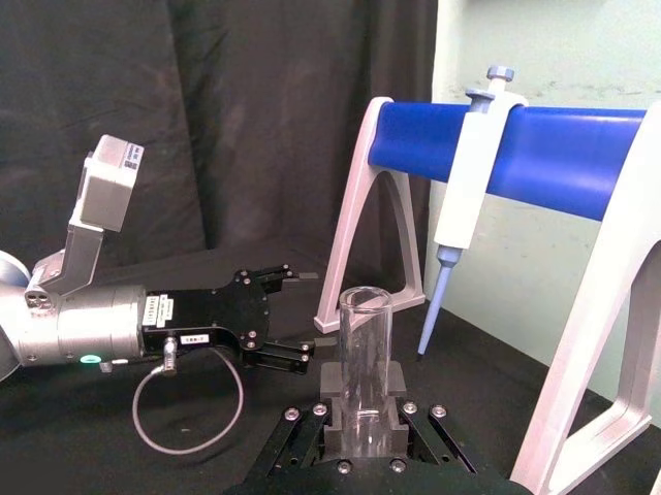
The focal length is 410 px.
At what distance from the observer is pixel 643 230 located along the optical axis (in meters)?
0.233

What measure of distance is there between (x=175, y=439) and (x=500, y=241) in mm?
687

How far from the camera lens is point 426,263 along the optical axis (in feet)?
3.159

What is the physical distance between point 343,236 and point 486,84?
0.487 meters

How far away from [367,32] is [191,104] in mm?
350

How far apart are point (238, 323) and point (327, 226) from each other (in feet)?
1.780

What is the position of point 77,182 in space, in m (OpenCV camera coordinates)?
(-0.390, -0.103, 0.625)

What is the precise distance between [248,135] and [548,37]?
52.5 centimetres

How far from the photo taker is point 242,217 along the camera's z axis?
0.792 metres

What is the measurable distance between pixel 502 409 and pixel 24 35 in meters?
0.736

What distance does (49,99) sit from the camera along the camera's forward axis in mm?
570

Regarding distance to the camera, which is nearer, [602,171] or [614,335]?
[602,171]

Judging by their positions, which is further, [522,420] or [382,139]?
[382,139]

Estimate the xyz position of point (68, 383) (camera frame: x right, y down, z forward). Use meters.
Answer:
(-0.272, 0.141, 0.419)

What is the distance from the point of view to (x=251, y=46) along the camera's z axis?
0.687 meters

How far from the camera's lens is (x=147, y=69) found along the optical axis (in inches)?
24.08

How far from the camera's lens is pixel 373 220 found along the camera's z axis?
0.925 meters

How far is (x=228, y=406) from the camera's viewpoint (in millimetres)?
388

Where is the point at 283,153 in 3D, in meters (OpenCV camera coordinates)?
(-0.089, -0.182, 0.778)

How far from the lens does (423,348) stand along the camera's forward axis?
1.173 ft

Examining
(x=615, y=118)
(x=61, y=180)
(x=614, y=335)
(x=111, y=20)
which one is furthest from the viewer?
(x=614, y=335)

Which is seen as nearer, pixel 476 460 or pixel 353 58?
pixel 476 460

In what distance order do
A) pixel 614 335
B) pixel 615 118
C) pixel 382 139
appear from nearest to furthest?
pixel 615 118, pixel 382 139, pixel 614 335
